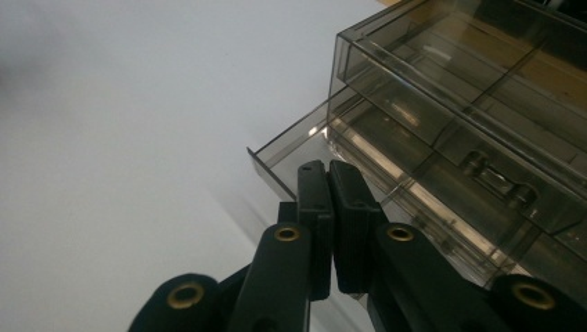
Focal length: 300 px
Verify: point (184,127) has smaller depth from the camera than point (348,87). no
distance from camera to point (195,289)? It's about 6 cm away.
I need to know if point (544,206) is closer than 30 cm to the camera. yes
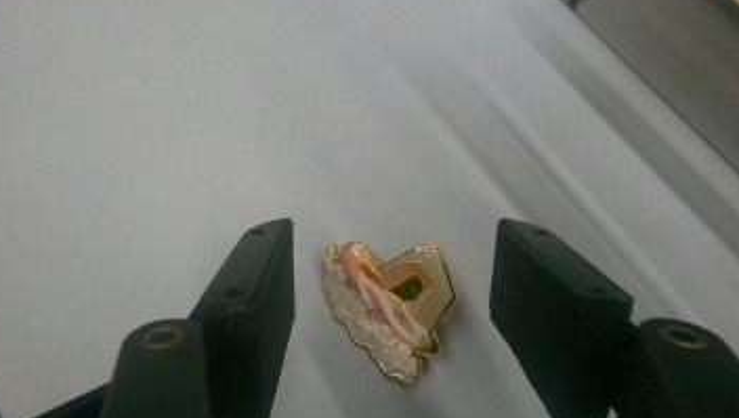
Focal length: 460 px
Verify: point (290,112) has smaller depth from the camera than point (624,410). no
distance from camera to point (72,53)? It's about 15 cm away.
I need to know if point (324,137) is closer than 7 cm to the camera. no
